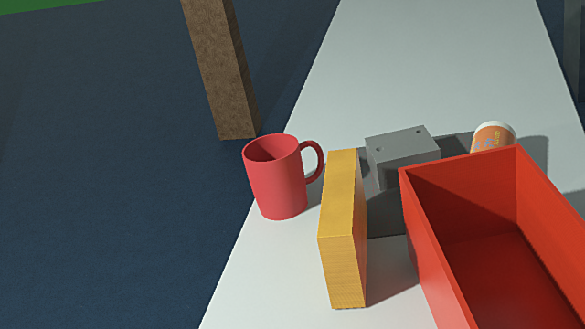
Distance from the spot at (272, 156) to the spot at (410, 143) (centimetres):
21
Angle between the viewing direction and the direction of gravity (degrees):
60
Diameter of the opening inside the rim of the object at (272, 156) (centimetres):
8
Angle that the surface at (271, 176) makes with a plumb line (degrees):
1
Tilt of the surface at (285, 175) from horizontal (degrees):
89
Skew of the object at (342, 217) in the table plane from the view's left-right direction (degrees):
83
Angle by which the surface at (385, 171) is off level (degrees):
90
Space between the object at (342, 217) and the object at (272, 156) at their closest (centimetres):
6
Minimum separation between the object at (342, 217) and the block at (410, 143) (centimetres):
6
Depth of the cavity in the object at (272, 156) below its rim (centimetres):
10
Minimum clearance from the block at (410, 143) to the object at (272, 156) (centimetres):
7
